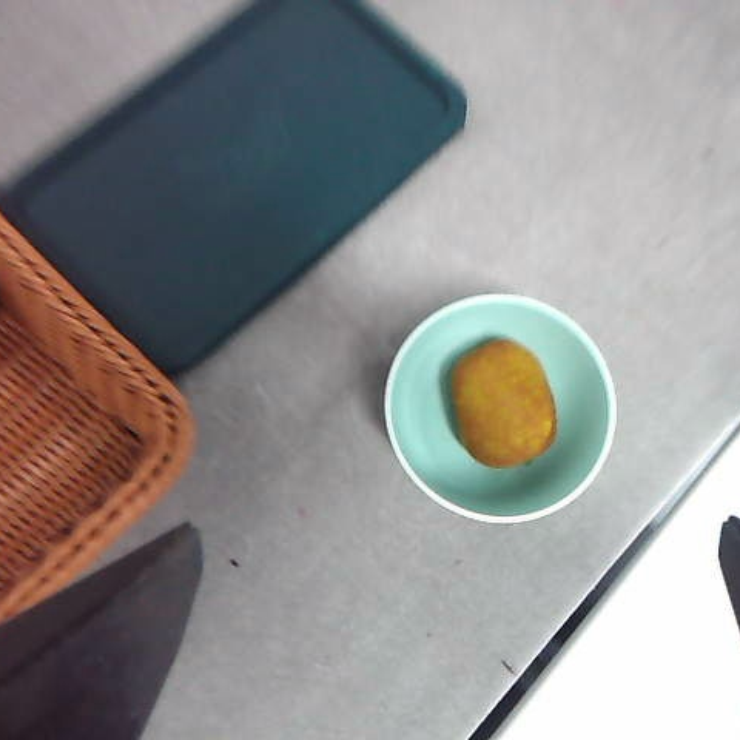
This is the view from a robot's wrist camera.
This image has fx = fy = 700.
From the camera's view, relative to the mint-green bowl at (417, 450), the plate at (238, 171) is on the left.
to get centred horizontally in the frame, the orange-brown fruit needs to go left.
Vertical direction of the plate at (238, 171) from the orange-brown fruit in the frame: up
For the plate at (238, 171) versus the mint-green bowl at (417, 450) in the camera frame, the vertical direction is up.
